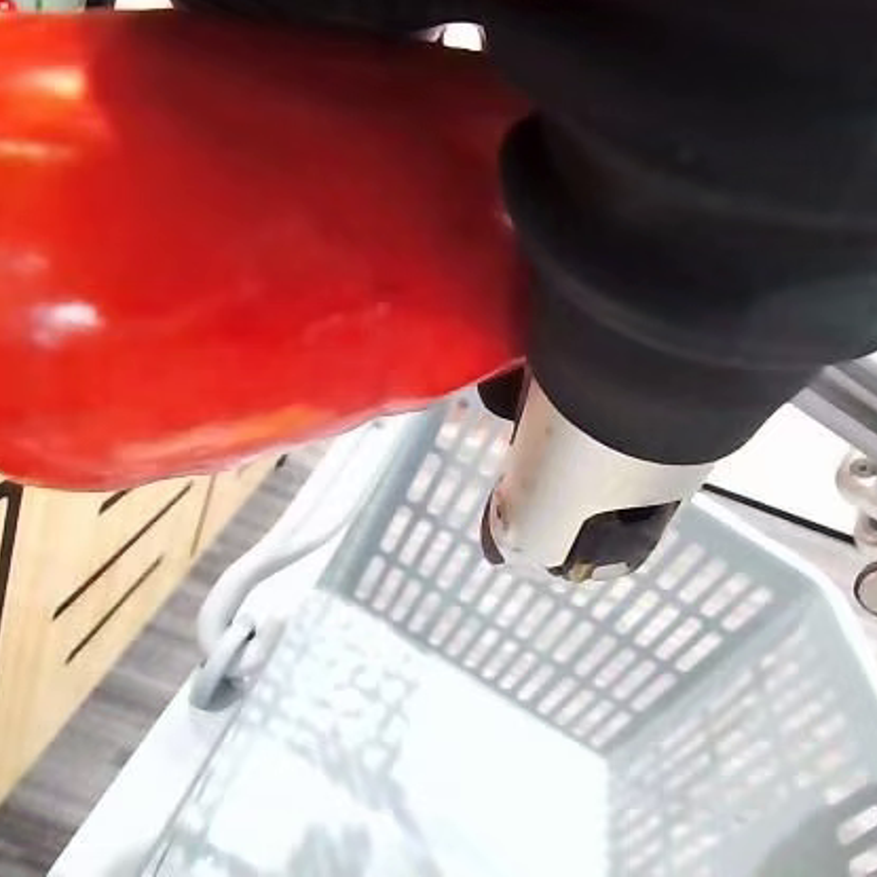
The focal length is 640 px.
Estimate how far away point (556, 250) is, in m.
0.066
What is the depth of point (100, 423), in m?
0.064
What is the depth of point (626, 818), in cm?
38.5
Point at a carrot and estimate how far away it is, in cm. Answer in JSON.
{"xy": [146, 244], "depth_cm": 6.6}
